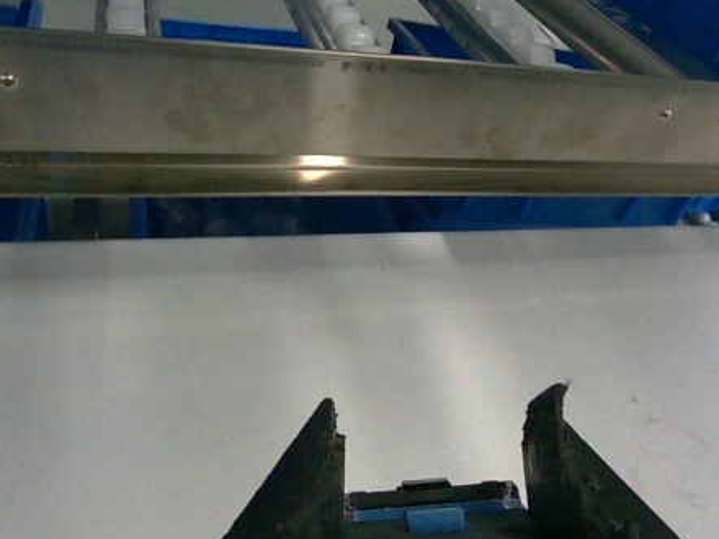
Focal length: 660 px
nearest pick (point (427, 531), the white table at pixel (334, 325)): point (427, 531)
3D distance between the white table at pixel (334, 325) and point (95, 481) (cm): 18.0
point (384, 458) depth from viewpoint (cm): 40.4
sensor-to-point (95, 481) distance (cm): 36.2
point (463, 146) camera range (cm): 43.0
